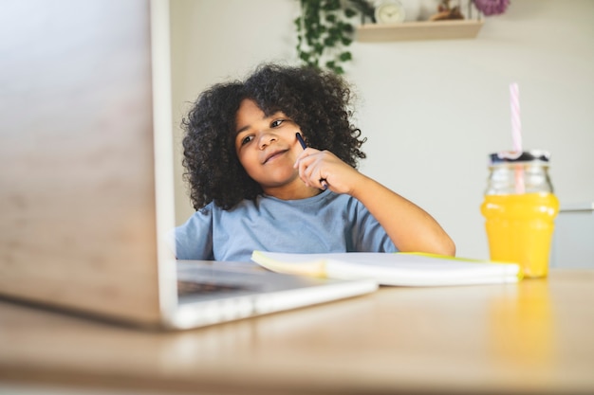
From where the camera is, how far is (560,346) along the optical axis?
245mm

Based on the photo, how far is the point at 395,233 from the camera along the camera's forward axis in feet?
3.42

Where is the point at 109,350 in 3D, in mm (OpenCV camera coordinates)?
(-79, 65, 230)

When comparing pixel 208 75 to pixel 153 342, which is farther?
pixel 208 75

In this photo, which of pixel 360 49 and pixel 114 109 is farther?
pixel 360 49

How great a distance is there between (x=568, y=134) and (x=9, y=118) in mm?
2782

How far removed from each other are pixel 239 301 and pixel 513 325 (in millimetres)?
155

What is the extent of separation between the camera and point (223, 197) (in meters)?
1.49

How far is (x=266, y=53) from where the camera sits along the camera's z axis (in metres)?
2.84

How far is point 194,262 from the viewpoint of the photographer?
0.78 meters

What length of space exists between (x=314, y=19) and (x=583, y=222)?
5.07 ft

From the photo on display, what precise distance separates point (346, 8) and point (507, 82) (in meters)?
0.88

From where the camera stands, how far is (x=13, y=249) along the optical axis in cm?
34

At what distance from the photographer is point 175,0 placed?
288cm

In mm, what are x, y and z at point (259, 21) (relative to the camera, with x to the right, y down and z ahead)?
(-196, -921, 2855)

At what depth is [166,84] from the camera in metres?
0.26

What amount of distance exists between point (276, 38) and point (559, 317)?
2.68 meters

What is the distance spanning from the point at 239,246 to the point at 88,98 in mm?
1006

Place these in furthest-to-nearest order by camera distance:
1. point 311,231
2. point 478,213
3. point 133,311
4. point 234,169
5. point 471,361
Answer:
point 478,213 → point 234,169 → point 311,231 → point 133,311 → point 471,361

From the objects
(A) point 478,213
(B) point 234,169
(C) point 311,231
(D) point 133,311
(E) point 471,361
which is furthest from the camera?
(A) point 478,213

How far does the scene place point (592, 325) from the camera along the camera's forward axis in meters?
0.30

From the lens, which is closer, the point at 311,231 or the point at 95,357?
the point at 95,357

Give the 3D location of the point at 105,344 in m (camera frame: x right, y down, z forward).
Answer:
(-0.08, 0.06, 0.24)
